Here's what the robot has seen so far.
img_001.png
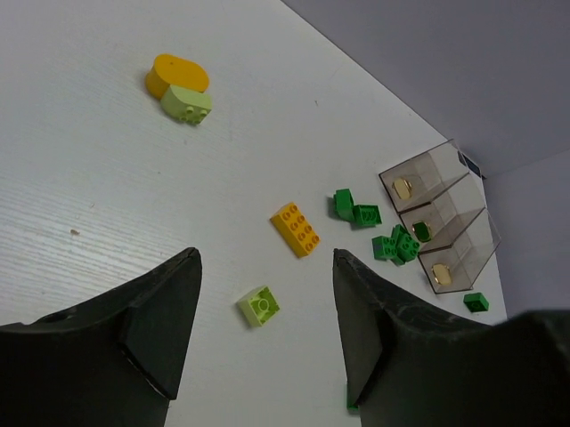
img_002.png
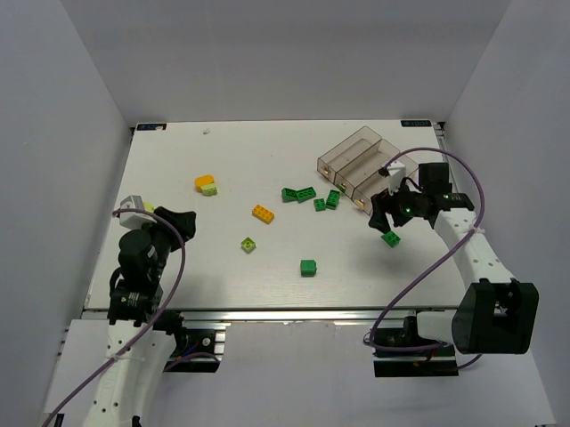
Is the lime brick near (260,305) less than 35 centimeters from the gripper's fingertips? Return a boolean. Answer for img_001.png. true
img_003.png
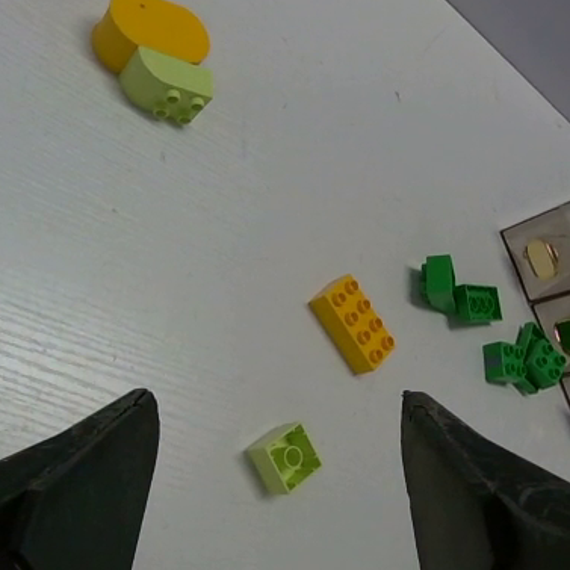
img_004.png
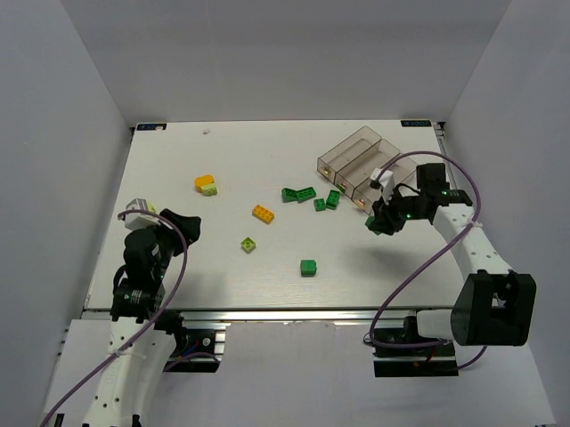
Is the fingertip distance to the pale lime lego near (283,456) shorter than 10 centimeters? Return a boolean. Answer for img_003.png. false
